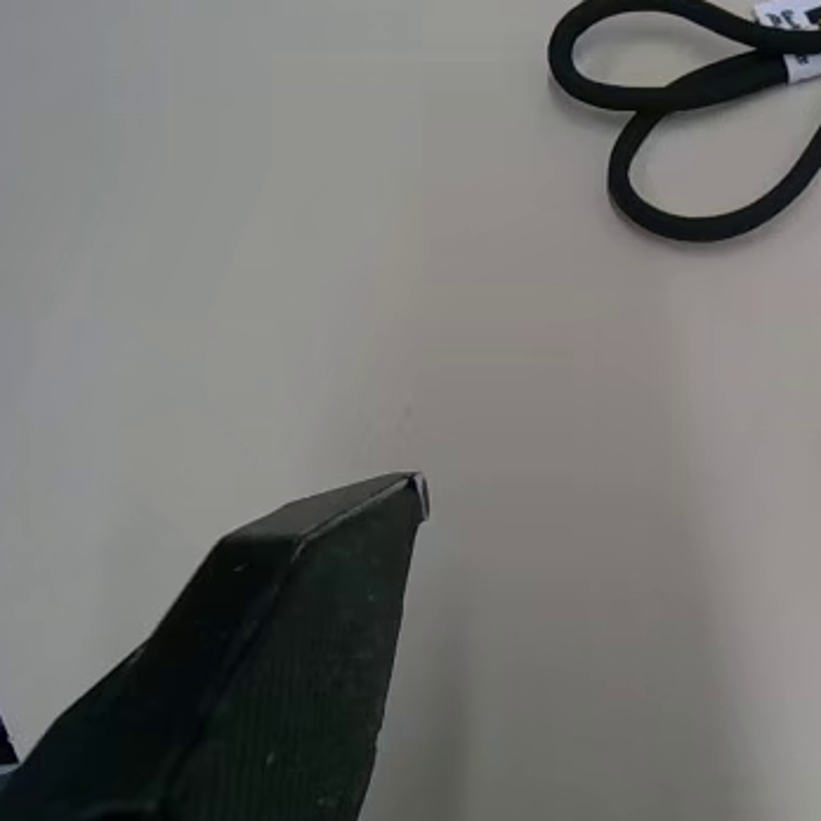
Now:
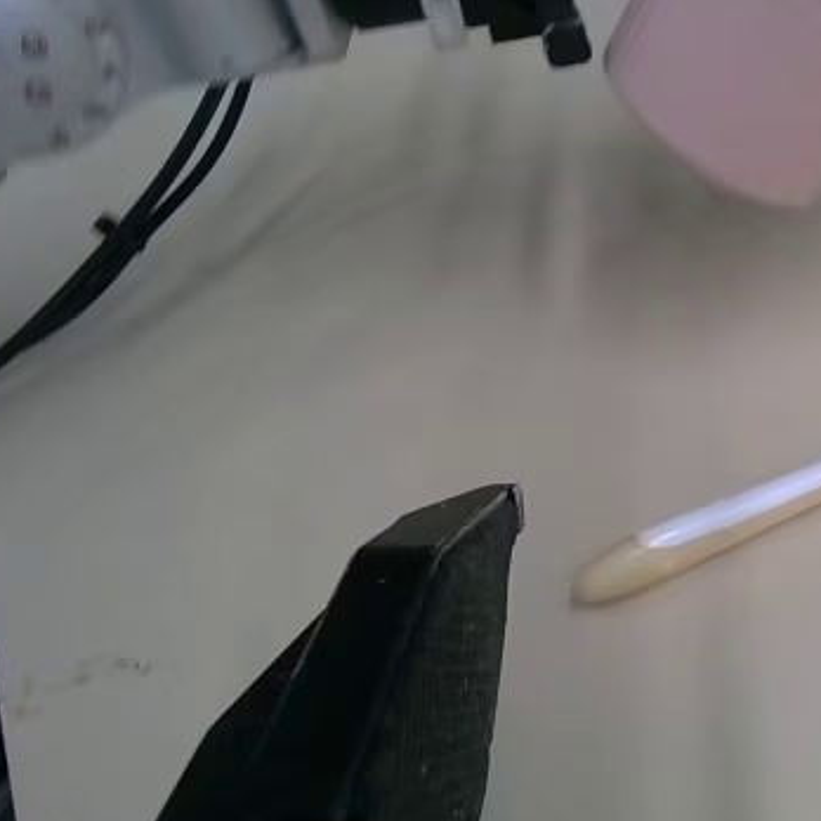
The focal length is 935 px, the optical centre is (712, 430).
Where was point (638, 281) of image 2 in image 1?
out of view
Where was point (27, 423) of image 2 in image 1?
out of view
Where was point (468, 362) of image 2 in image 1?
out of view
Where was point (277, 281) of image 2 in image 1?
out of view
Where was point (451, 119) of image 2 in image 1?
out of view
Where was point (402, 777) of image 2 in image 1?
on the gripper
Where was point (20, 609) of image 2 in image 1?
out of view
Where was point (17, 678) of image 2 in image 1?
out of view
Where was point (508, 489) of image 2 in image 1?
on the gripper
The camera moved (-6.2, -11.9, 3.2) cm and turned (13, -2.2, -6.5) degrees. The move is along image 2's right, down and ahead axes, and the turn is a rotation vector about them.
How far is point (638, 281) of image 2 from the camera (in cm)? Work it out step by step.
Match in image 1: out of view, so can't triangulate
Depth ≈ 32.8 cm
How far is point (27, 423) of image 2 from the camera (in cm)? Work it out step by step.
Match in image 1: out of view, so can't triangulate
Depth ≈ 28.7 cm
